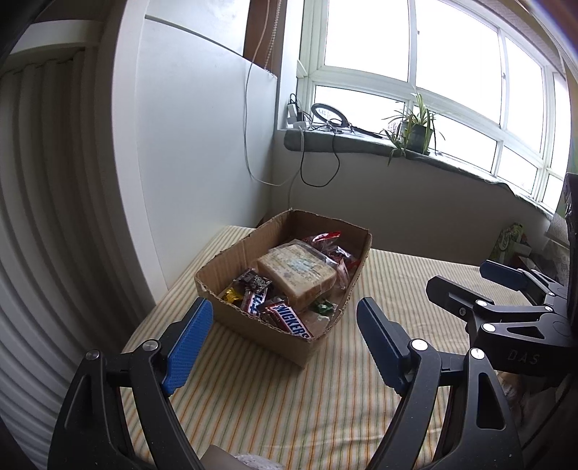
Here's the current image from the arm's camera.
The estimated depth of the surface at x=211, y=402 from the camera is 172 mm.
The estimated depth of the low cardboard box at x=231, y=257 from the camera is 315 mm.
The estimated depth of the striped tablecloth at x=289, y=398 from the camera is 187 mm.
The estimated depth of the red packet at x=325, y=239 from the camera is 361 mm.
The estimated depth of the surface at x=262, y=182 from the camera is 725 mm.
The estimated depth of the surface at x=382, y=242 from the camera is 840 mm.
